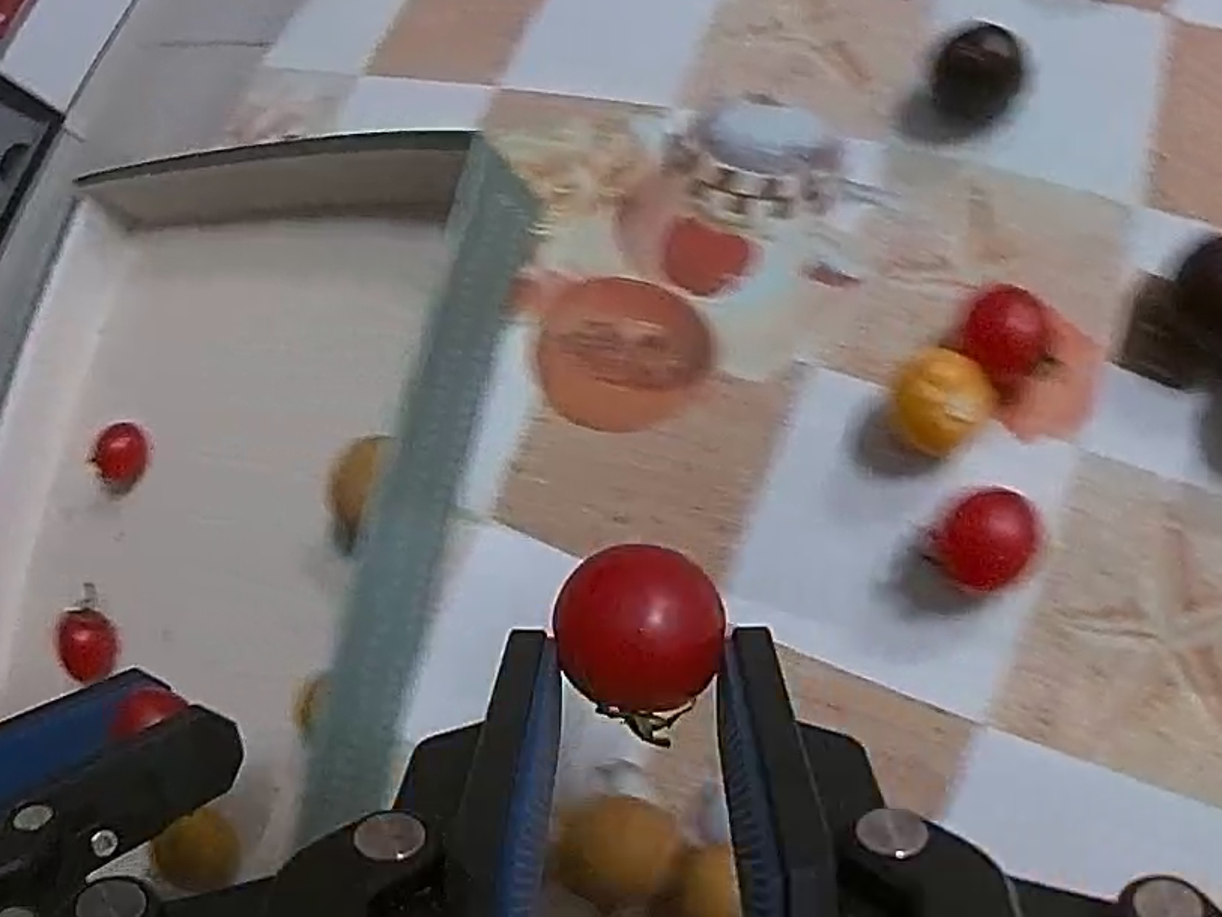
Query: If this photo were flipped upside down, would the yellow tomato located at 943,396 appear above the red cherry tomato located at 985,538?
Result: No
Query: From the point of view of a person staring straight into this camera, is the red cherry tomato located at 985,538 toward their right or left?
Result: Left
